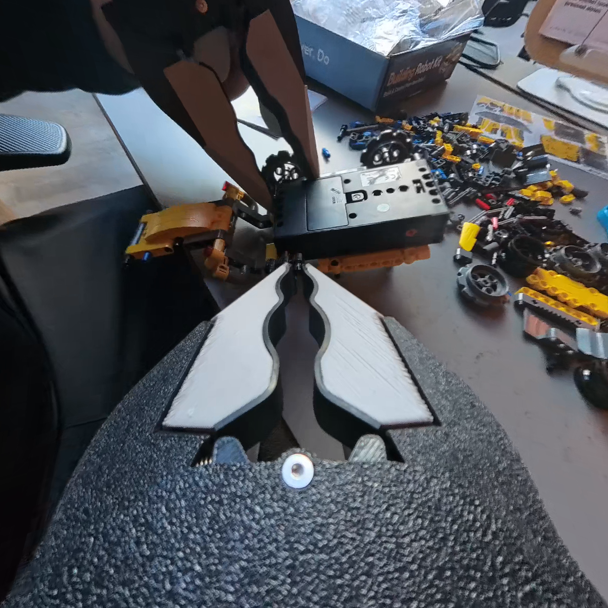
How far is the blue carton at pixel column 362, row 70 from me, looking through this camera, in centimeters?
about 31.9 centimeters
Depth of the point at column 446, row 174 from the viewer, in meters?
about 0.299 meters
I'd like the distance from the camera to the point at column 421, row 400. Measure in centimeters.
about 7.1 centimeters
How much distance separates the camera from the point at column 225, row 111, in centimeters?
about 16.0 centimeters
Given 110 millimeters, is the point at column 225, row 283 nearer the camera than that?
nope
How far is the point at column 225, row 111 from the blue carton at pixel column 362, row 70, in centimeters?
about 25.7 centimeters
